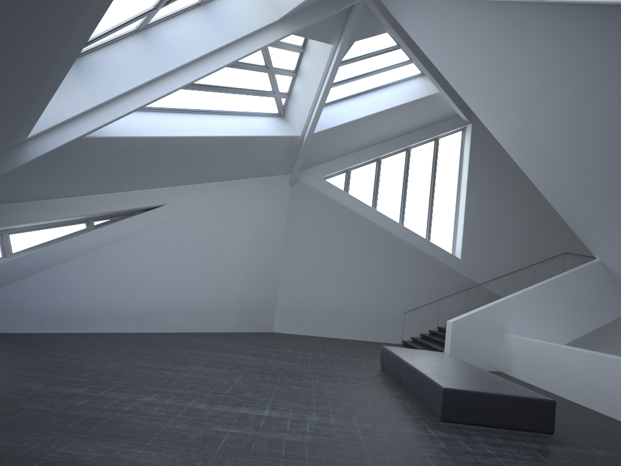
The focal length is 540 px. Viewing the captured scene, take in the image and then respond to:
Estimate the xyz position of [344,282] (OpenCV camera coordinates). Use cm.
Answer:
(131, 192, 2093)

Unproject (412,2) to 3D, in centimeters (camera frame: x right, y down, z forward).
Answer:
(242, -546, 1275)

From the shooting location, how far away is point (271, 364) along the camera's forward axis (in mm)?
11486

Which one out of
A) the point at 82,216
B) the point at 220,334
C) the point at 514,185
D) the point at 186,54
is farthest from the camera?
the point at 514,185

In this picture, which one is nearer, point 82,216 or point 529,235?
point 82,216

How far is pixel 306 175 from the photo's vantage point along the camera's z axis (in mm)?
20834

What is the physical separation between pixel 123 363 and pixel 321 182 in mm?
12812

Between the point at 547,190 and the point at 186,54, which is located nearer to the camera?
the point at 186,54

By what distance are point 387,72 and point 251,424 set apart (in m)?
16.3

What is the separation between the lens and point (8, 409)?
5731 millimetres

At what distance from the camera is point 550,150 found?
13.0 m

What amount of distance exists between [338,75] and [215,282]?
8302 millimetres

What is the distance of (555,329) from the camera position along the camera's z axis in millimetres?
16260

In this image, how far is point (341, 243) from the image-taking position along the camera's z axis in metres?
21.0

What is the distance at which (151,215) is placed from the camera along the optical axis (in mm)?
15009

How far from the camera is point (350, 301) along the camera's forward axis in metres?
20.9

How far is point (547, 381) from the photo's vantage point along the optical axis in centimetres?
1231

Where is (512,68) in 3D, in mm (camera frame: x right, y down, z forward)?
(4189, -3397, 11138)

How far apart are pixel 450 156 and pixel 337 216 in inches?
241

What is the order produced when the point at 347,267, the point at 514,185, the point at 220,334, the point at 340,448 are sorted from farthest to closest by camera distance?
the point at 514,185 → the point at 347,267 → the point at 220,334 → the point at 340,448

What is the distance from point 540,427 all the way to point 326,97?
12445 mm

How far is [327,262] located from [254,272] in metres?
3.26

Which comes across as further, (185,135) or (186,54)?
(185,135)
